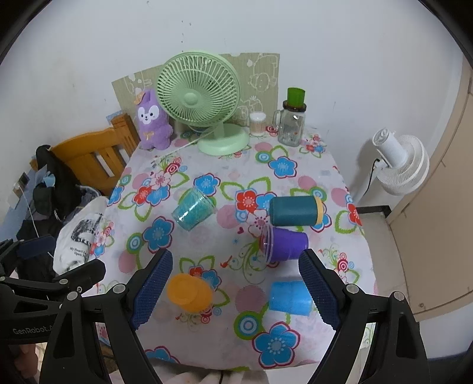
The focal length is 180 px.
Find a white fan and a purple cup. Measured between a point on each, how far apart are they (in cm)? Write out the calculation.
White fan: pixel (390, 172), depth: about 54.2 cm
Purple cup: pixel (281, 244), depth: about 29.9 cm
Offset across the image: about 59.4 cm
Depth offset = 54.2 - 29.9 = 24.3 cm
Total distance = sqrt(offset across the image^2 + depth offset^2) = sqrt(59.4^2 + 24.3^2) = 64.2 cm
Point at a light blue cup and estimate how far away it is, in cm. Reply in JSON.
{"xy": [291, 297], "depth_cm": 24.7}
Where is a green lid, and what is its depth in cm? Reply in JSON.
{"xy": [296, 95], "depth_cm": 42.4}
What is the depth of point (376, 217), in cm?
114.3
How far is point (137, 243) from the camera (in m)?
0.389
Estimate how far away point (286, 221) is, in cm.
36.1
